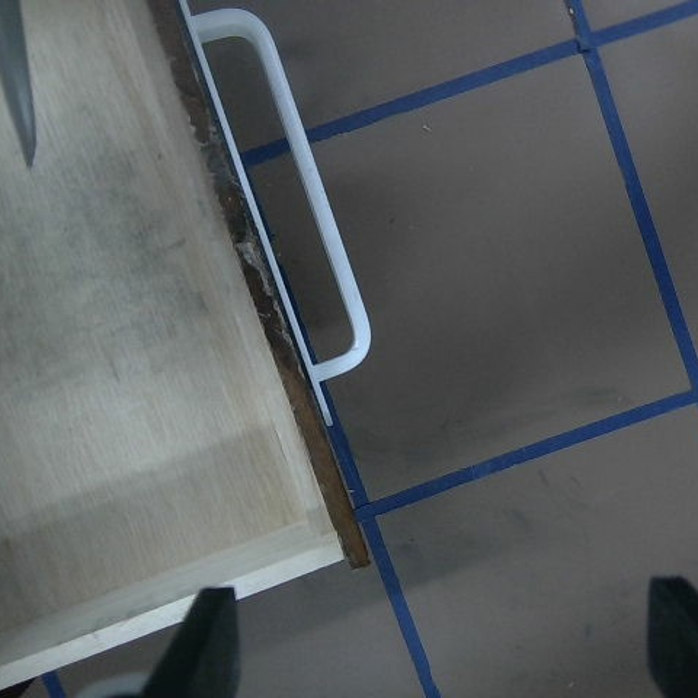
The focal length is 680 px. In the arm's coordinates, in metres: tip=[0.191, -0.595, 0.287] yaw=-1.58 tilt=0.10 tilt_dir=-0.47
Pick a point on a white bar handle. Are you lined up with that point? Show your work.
White bar handle: at (215, 25)
Spot straight below the gripper: (392, 432)
Offset right in the picture ≈ -0.077 m
Offset up in the picture ≈ 0.196 m
Picture right, in the arm's axes = (cos(yaw), sin(yaw)) = (cos(-1.58), sin(-1.58)) = (-0.009, -1.000)
Picture up, in the arm's axes = (-sin(yaw), cos(yaw)) = (1.000, -0.009)
Move = offset right × picture right + offset up × picture up = -0.077 × (-0.009, -1.000) + 0.196 × (1.000, -0.009) = (0.197, 0.075) m
Goal = tip + move = (0.191, -0.595) + (0.197, 0.075) = (0.388, -0.520) m
Length of the move = √(0.197² + 0.075²) = 0.211 m
Lined up (within 0.02 m)? 0.211 ≥ 0.02, so no
